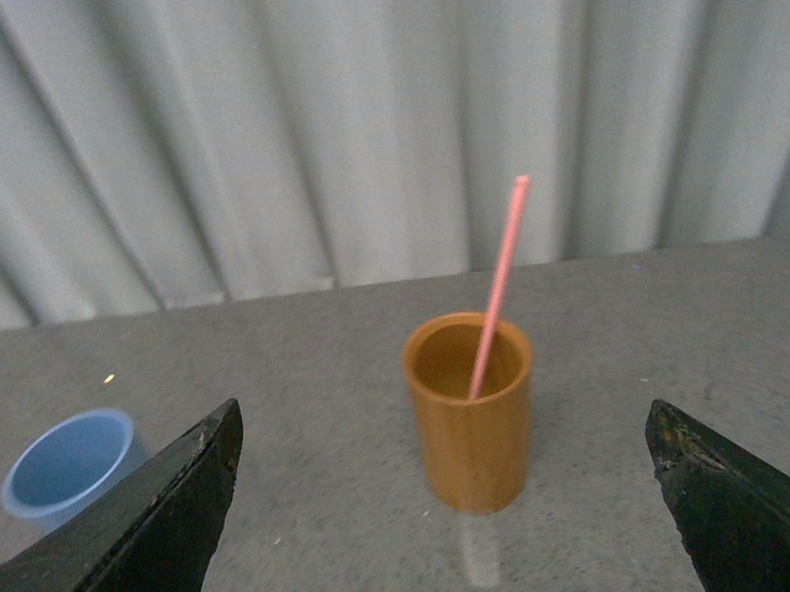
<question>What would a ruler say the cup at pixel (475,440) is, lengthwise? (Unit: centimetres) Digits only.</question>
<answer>14.6</answer>
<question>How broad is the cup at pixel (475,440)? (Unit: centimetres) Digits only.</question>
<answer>7.2</answer>
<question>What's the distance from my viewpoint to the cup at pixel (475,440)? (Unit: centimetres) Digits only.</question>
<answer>30.1</answer>
